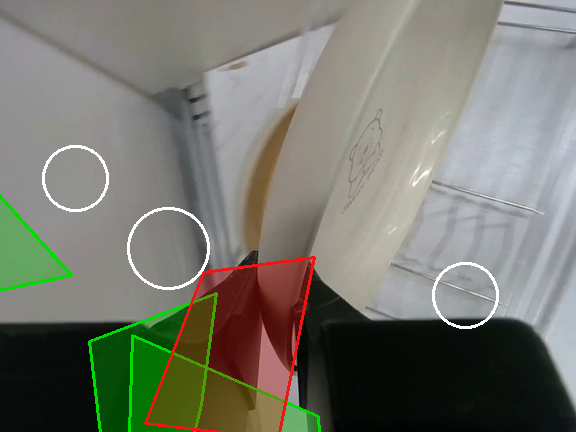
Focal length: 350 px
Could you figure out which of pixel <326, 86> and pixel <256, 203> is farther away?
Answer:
Pixel <256, 203>.
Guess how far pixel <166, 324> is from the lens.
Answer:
75mm.
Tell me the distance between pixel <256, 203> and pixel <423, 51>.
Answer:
174mm.
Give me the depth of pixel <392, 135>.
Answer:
191mm.
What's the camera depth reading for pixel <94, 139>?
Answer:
460mm.
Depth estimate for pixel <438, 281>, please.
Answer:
427mm.
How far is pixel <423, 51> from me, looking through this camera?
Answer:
163mm.
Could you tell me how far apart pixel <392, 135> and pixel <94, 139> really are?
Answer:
417mm.
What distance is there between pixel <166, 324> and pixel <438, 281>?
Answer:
411mm.
